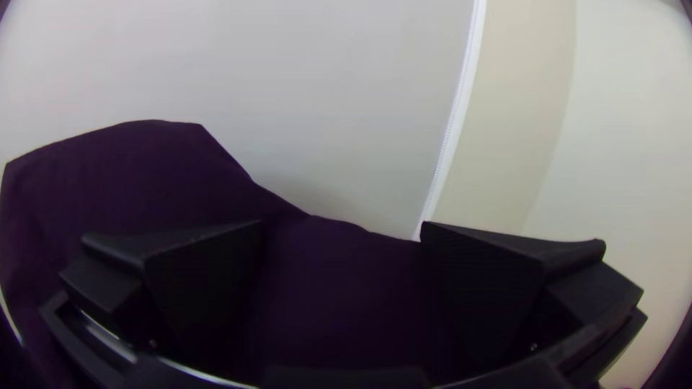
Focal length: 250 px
Of the point at column 240, row 39 and the point at column 380, row 43, the one with the larger depth is the point at column 380, row 43.
From where the picture was taken, the point at column 338, row 87 is about 13.1 inches away.
Of the point at column 498, row 87 and the point at column 233, row 289, the one nearer the lens is the point at column 233, row 289.
